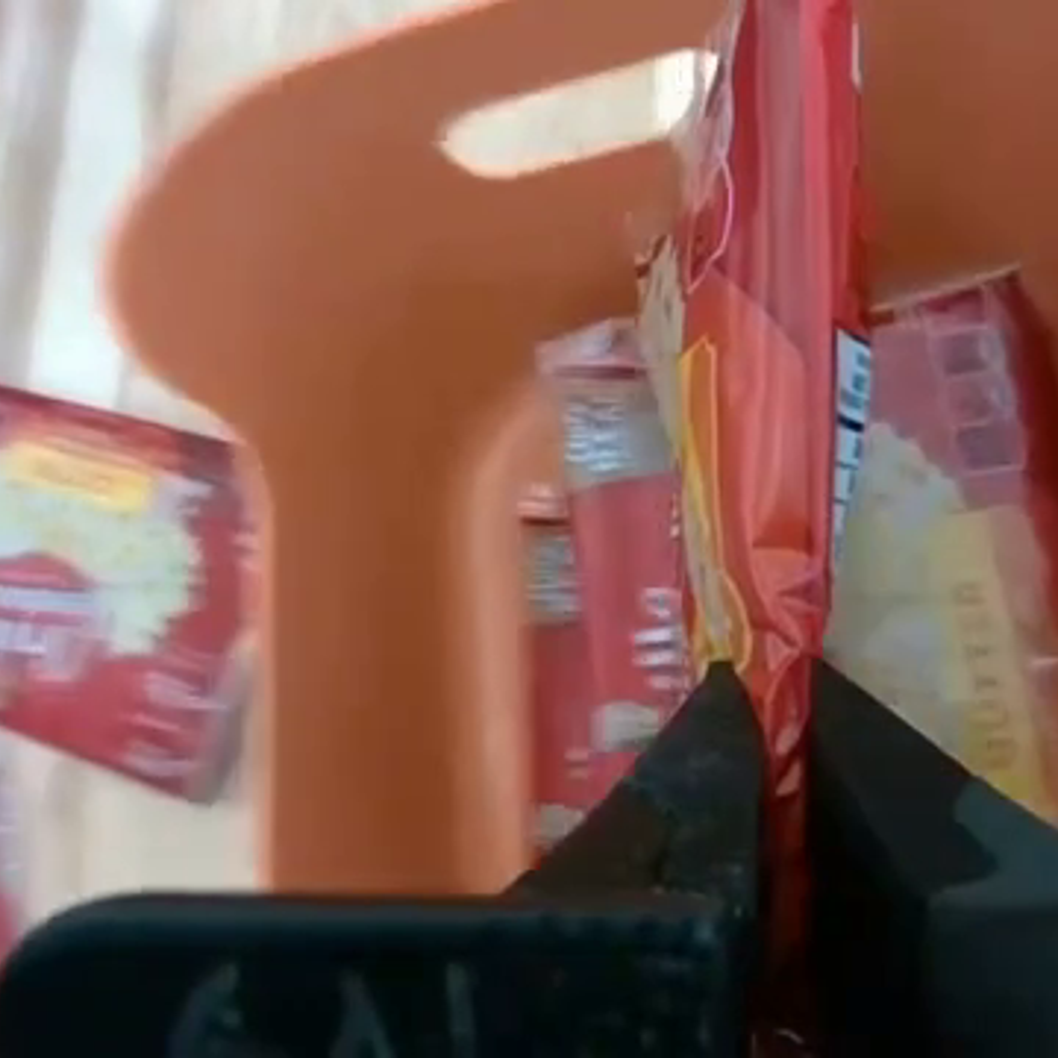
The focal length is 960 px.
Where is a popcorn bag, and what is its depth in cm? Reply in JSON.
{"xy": [48, 612], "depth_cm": 29.3}
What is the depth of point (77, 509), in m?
0.299
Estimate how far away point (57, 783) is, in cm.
29.4
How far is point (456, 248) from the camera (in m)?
0.214
